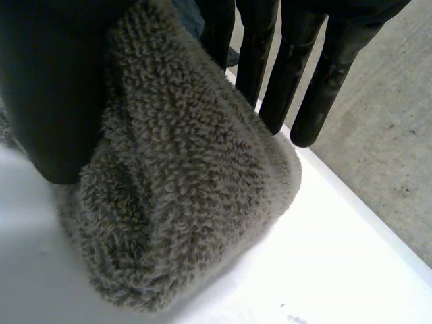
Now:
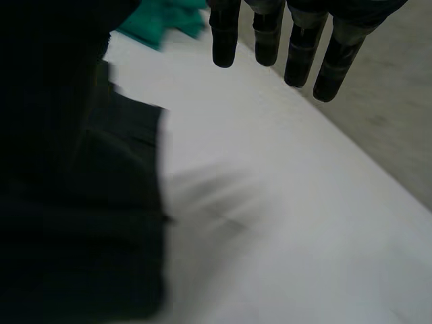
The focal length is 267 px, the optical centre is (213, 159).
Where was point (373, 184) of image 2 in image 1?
[415, 267]
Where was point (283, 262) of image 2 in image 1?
out of view
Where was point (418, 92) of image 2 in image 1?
out of view
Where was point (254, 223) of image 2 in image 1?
out of view
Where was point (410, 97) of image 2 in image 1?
out of view
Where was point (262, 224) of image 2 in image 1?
out of view
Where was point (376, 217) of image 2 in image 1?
out of view
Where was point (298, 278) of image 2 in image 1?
out of view
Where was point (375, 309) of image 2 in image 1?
out of view
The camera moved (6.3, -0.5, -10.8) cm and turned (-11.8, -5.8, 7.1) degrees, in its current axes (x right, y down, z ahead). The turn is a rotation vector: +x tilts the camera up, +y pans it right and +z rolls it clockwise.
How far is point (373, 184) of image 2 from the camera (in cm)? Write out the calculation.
Same point in image 1: (415, 267)
Lens distortion: small
Without the rotation = (415, 267) rotated by (11.8, 5.8, -7.1) degrees = (458, 186)
Disparity in x = 458 - 373 = 85 px
Pixels from centre = 458 - 213 = 245 px
Depth = (focal length * move right - pixels from centre * move ahead) / disparity = (267 * 6.3 - 245 * (-10.8)) / 85 = (1682.1 - (-2646)) / 85 = 4328.1 / 85 = 50.9 cm
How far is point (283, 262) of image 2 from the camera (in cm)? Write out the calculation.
Same point in image 1: out of view, so can't triangulate
Depth by eye: about 25.4 cm
